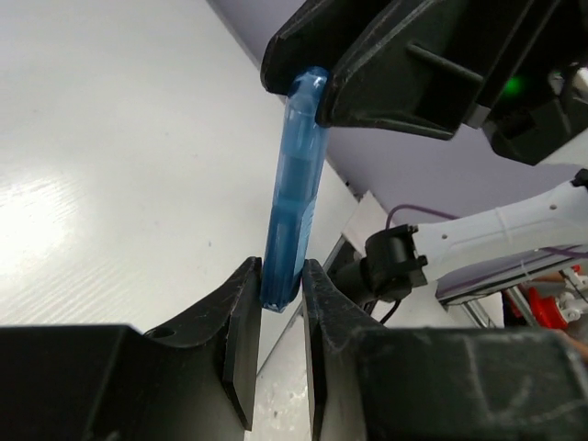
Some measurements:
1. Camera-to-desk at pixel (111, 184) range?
Around 36.5 centimeters.
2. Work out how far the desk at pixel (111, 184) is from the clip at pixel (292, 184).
Around 31.6 centimeters.
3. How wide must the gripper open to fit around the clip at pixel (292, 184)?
Around 1.4 centimeters.
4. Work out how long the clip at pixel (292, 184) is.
Around 8.2 centimeters.
